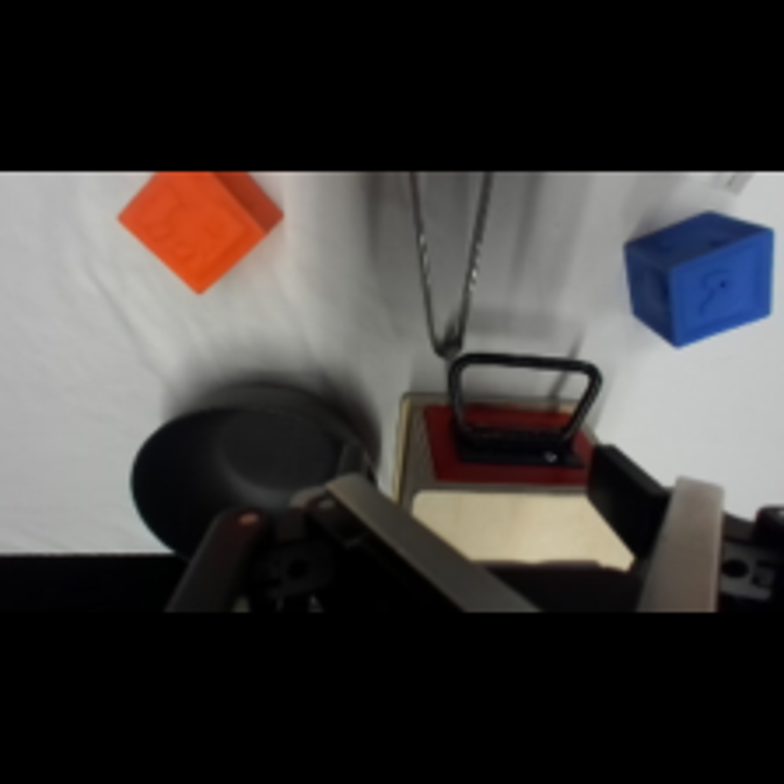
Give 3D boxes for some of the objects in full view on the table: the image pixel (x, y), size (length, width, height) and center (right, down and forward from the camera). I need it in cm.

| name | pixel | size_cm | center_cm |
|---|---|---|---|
| orange block | [197, 225] | [6.0, 5.5, 5.3] | [-10.4, -10.3, 24.9] |
| blue block | [698, 278] | [6.3, 6.3, 5.1] | [19.3, -7.4, 27.4] |

